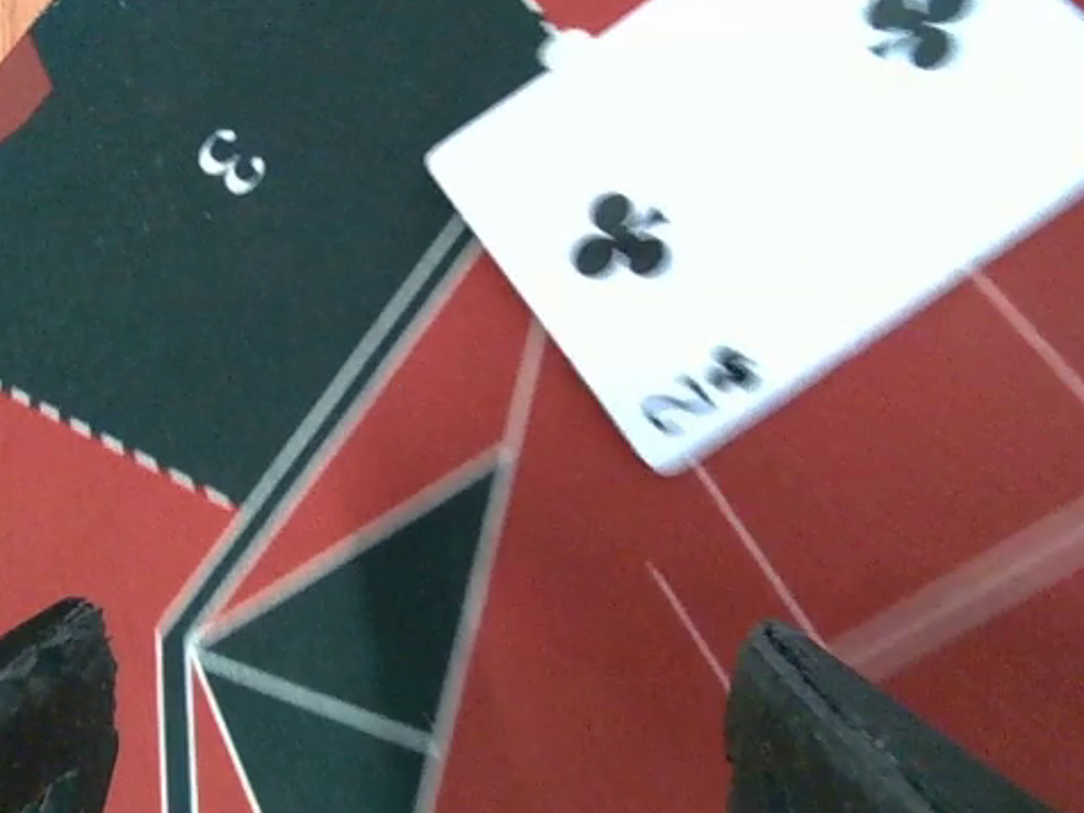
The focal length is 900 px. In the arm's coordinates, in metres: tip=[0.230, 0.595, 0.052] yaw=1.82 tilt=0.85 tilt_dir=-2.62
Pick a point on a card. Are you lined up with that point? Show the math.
Card: at (859, 99)
Spot straight below the gripper: (498, 646)
Offset right in the image ≈ 0.057 m
Offset up in the image ≈ 0.075 m
Image right, in the arm's axes = (cos(yaw), sin(yaw)) = (cos(1.82), sin(1.82)) = (-0.247, 0.969)
Image up, in the arm's axes = (-sin(yaw), cos(yaw)) = (-0.969, -0.247)
Move = offset right × image right + offset up × image up = 0.057 × (-0.247, 0.969) + 0.075 × (-0.969, -0.247) = (-0.087, 0.037) m
New position = tip + move = (0.230, 0.595) + (-0.087, 0.037) = (0.143, 0.632) m
Length of the move = √((-0.087)² + 0.037²) = 0.095 m
Lined up (within 0.02 m)? 0.095 ≥ 0.02, so no
